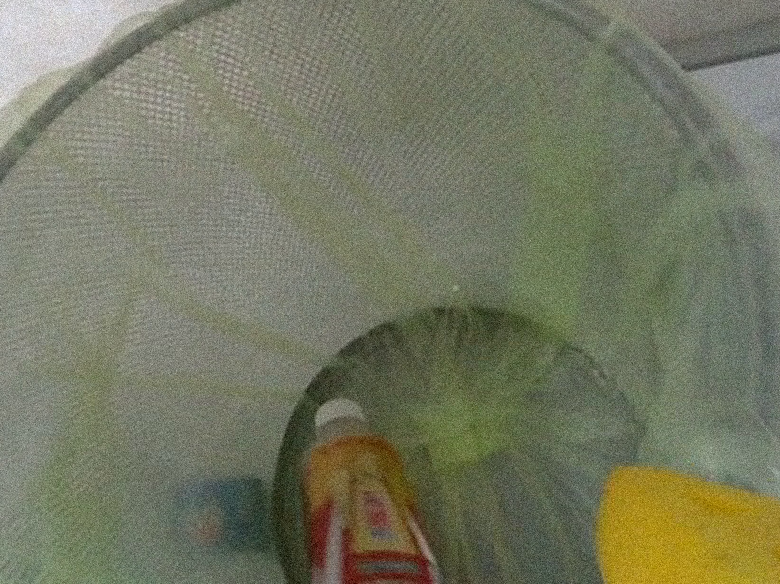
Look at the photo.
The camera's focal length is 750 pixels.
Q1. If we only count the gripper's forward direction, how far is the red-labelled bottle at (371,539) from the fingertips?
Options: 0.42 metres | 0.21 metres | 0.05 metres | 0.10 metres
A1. 0.21 metres

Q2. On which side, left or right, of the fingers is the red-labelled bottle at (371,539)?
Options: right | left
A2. right

